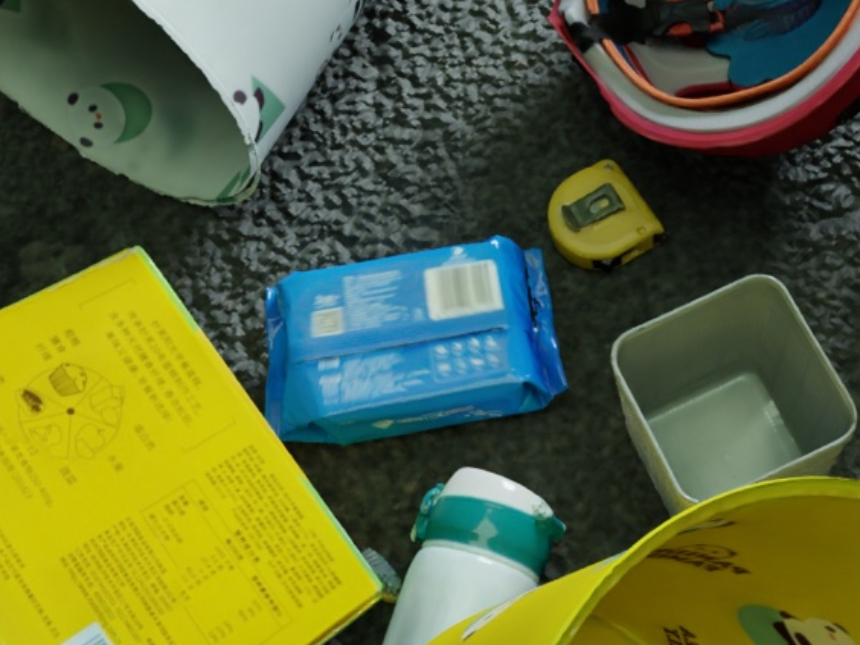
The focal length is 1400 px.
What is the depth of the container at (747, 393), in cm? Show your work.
Opposite edges: (632, 445), (827, 356)
Actual size ≈ 10.4 cm
Size in pixels = √((827 − 632)² + (445 − 356)²) = 214 px
Depth = focal length × actual size ÷ size in pixels = 1400 × 10.4 ÷ 214 = 68.0 cm
